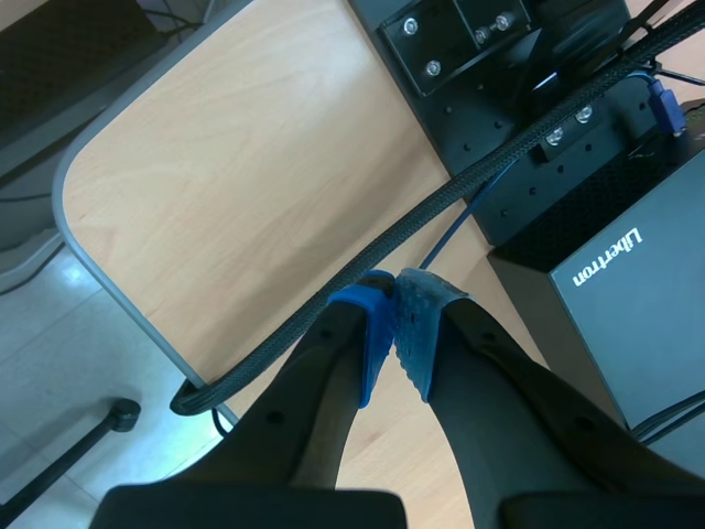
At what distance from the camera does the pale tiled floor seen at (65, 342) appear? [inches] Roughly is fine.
40in.

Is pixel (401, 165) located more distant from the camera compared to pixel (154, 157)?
Yes.

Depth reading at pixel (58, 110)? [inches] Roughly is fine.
17in.

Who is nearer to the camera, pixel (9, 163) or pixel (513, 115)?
Pixel (513, 115).

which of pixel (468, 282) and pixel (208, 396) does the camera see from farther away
Pixel (468, 282).

